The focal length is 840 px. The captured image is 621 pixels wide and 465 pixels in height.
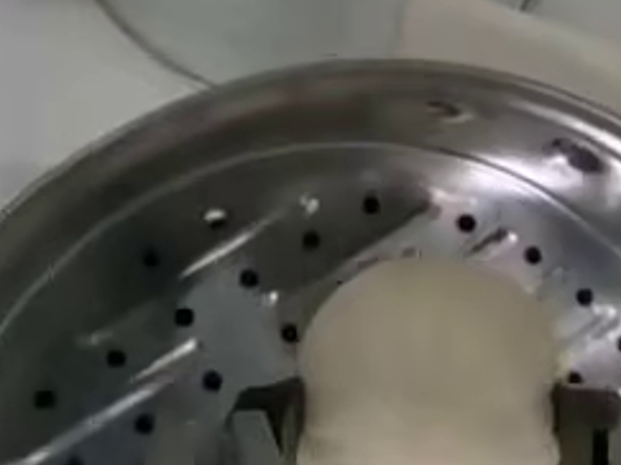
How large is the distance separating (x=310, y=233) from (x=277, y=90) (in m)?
0.05

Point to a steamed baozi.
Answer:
(417,371)

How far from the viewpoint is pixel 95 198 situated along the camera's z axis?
0.876 ft

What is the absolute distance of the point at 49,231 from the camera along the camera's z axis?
26.4cm

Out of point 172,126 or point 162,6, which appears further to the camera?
point 162,6

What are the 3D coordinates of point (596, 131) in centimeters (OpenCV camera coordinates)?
(8.8, -3.1, 24.8)

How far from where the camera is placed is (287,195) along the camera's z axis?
283 mm

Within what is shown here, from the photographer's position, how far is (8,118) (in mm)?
423

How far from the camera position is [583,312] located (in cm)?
28.6

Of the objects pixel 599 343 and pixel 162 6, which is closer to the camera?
pixel 599 343

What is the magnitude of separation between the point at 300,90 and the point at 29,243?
0.10m

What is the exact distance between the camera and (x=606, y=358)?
0.929 ft

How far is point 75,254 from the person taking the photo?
10.73 inches

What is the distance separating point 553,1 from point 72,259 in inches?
12.58

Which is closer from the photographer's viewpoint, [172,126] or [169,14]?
[172,126]

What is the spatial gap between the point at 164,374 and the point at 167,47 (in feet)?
0.69

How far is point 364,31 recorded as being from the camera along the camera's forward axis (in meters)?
0.45

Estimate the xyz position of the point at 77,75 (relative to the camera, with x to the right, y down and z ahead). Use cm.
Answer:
(-11.6, -7.9, 43.0)
